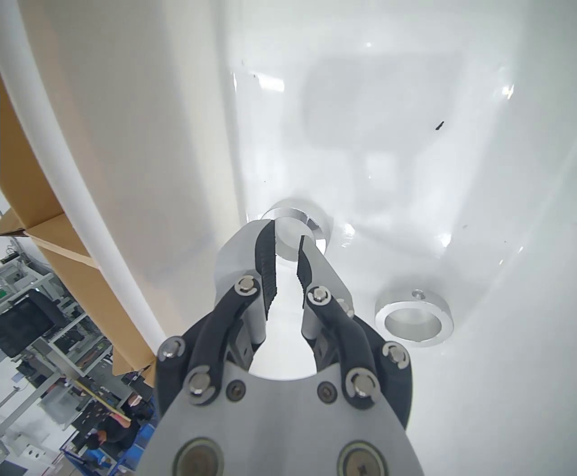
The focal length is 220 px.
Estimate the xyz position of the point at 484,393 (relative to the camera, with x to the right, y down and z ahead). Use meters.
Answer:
(0.188, 0.140, 0.179)

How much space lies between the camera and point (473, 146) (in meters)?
0.099

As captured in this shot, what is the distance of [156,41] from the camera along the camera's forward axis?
11.4 centimetres

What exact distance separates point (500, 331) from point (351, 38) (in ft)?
0.675

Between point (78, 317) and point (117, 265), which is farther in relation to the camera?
point (78, 317)

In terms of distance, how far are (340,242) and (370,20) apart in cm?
11.8

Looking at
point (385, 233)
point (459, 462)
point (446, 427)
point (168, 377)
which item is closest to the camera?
point (168, 377)

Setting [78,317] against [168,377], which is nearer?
[168,377]

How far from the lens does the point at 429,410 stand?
224mm

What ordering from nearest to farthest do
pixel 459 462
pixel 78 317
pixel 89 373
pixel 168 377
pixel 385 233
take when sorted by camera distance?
pixel 168 377 < pixel 385 233 < pixel 459 462 < pixel 78 317 < pixel 89 373

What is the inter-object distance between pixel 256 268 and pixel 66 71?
0.120 meters

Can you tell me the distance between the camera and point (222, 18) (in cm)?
10.6

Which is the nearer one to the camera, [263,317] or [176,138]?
[263,317]

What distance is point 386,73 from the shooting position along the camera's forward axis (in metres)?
0.096

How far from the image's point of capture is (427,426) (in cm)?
24.5

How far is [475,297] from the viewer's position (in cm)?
13.7

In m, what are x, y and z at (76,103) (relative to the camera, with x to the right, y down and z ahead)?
(-0.092, -0.062, 0.089)

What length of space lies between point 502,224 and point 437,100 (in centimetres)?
7.6

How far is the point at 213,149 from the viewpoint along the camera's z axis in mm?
150

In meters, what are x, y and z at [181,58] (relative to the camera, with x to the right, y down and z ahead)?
(-0.060, -0.111, 0.123)

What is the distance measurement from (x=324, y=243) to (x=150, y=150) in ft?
0.405

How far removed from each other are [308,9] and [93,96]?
0.109 meters

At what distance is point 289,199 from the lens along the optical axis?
0.492 ft
